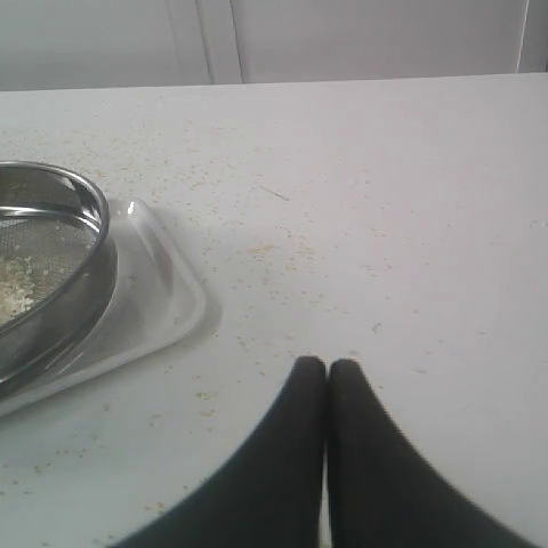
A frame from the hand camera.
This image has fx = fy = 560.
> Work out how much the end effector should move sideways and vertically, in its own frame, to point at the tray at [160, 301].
left by 109 millimetres, down by 92 millimetres
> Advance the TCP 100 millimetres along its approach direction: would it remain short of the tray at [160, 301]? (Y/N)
Y
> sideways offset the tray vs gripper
left by 109 millimetres
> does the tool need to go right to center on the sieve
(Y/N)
N
